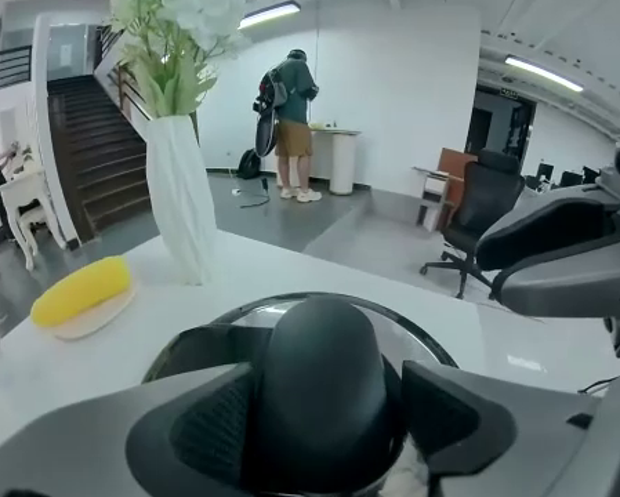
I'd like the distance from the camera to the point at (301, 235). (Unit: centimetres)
154.5cm.
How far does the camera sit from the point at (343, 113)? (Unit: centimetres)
241.9cm.
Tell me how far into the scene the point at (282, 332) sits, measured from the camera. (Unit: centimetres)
10.3cm.
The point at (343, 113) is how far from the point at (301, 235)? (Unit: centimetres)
191.3cm.
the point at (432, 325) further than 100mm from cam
Yep.
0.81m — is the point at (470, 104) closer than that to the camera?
Nope.
